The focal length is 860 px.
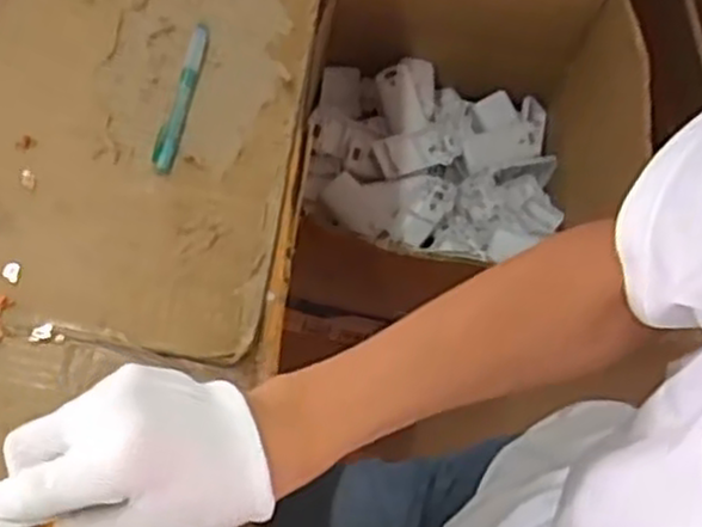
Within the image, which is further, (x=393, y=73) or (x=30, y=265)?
(x=393, y=73)

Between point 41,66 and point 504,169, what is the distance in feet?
1.710

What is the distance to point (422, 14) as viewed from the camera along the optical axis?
0.891 meters

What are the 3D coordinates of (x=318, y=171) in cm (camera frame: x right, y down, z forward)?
(-3.6, -9.7, 91.9)

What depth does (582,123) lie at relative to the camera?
0.950m

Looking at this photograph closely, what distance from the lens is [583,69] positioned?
0.922m

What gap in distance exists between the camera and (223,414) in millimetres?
371

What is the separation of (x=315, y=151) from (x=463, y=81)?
195 mm

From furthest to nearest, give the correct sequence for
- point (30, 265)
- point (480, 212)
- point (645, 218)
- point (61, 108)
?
1. point (480, 212)
2. point (61, 108)
3. point (30, 265)
4. point (645, 218)

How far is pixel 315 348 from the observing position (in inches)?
36.39

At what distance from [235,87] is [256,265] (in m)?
0.140

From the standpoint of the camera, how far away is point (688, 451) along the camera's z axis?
337mm

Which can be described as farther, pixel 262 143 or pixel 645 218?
pixel 262 143

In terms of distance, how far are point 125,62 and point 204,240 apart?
15.1cm

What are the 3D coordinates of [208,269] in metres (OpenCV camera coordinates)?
(-0.085, 0.004, 0.511)

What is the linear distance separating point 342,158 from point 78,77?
0.391 metres

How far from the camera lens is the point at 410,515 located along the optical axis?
60.1 cm

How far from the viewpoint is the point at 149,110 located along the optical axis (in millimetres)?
569

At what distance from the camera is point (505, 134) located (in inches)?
37.66

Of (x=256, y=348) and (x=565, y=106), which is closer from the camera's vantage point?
(x=256, y=348)

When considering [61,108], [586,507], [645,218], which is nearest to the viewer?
[586,507]

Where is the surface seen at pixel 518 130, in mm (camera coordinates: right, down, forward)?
(180, -143, 964)

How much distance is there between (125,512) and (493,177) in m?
0.659
